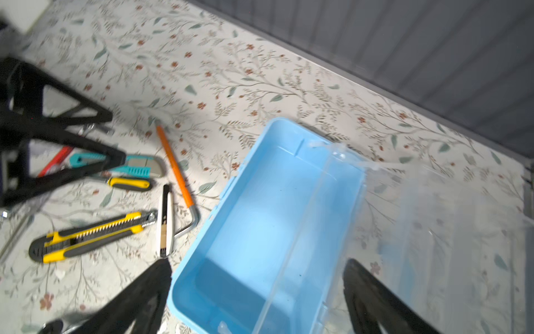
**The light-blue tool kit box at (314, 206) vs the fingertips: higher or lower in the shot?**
higher

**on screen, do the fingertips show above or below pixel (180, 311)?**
above

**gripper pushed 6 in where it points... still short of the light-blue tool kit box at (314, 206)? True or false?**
true

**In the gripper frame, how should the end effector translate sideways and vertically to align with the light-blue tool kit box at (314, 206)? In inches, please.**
3.8 right, then 4.4 down

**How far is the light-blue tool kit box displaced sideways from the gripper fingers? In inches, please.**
3.8 right

